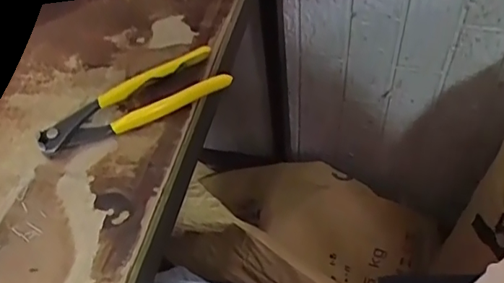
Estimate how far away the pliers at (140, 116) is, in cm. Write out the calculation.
Edges: (48, 156), (223, 74)
True span parallel to the image plane ≈ 16.4 cm
Apparent span = sqrt((223 - 48)^2 + (156 - 74)^2) = 193 px
Focal length ≈ 510 px
Depth = focal length * true span / apparent span = 510 * 16.4 / 193 = 43.3 cm
